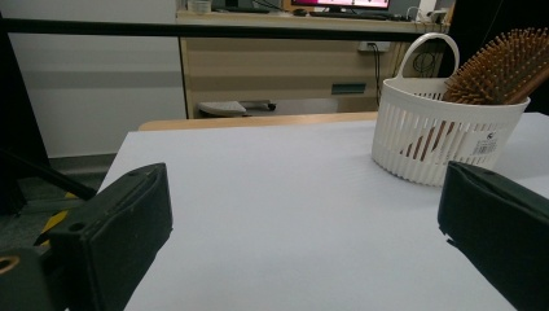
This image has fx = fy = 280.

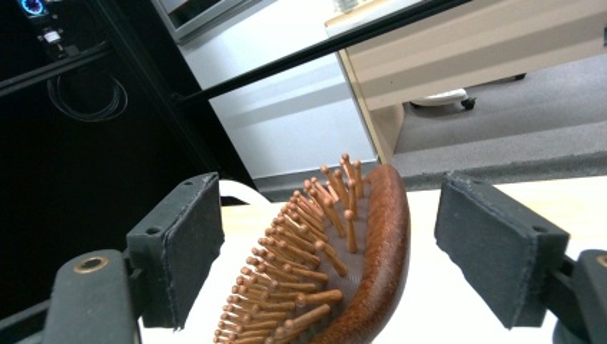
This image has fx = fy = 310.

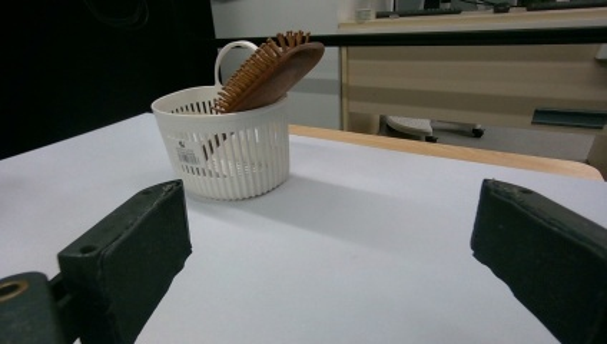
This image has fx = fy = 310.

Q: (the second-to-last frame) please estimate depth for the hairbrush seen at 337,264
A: 0.10 meters.
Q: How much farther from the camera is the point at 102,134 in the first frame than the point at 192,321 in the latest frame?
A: 1.15 meters.
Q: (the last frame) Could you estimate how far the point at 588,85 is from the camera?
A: 1.08 meters.
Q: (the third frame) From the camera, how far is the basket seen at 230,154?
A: 0.32 meters.
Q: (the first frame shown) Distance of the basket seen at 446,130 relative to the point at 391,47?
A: 1.47 meters.
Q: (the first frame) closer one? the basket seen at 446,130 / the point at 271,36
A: The basket seen at 446,130.
